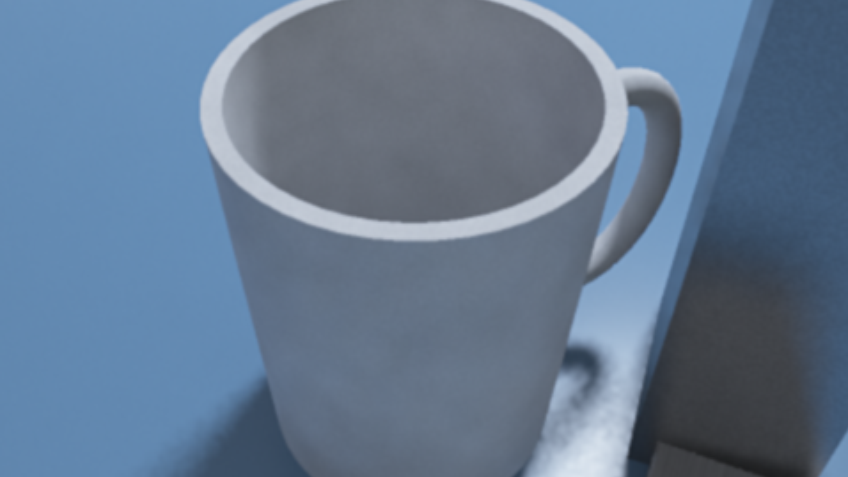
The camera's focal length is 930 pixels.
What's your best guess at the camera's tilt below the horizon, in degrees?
45
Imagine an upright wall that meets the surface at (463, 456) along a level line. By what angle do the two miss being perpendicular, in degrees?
87
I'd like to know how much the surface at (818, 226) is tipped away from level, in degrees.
90
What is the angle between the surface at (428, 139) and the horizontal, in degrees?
87
